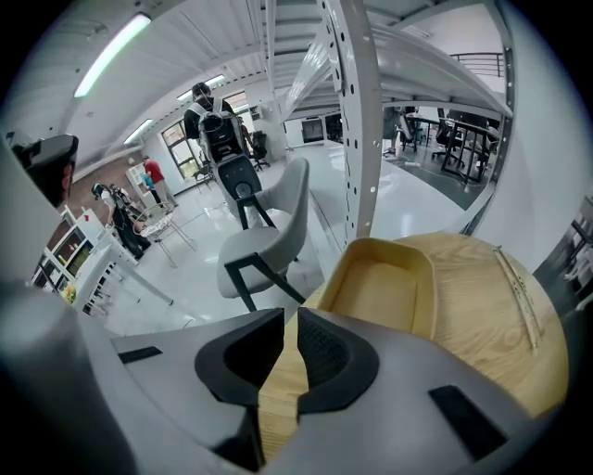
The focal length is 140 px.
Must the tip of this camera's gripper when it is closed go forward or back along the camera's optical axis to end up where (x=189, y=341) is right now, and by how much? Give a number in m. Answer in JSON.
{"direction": "back", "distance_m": 0.060}

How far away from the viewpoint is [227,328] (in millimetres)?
65

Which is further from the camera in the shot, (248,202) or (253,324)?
(248,202)

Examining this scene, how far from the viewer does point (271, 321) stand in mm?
82

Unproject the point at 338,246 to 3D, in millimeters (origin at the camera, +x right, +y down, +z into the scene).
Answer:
(119, 26, 384)

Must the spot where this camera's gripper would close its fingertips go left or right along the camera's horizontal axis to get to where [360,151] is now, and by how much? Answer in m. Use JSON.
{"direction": "right", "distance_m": 0.081}

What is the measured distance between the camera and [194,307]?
1.024 meters

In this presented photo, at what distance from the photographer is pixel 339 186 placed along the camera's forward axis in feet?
2.095

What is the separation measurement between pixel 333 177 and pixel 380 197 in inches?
11.66

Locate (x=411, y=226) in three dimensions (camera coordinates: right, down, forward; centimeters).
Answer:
(37.0, -3.4, 37.4)

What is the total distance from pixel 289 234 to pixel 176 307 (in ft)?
4.818

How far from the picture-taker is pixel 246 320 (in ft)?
0.252

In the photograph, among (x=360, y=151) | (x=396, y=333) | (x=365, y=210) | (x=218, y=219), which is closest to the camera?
(x=396, y=333)

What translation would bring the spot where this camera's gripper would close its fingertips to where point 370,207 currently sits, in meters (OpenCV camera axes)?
(0.116, -0.097, 0.085)

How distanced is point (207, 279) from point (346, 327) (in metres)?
1.535

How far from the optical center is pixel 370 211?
196 mm

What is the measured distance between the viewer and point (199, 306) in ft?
3.374

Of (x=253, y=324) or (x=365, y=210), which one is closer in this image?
(x=253, y=324)

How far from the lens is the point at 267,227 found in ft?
2.711

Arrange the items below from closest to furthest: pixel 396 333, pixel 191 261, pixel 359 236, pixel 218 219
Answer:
pixel 396 333, pixel 359 236, pixel 191 261, pixel 218 219

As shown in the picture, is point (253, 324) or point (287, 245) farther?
point (287, 245)

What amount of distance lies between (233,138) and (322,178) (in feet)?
2.320

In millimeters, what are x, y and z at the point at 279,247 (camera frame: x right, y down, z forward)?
(-53, 31, 432)

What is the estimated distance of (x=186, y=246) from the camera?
1706mm

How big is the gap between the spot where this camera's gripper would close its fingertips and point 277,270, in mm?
383

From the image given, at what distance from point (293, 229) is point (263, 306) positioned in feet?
2.374

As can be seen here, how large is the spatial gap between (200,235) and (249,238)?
156.5 centimetres
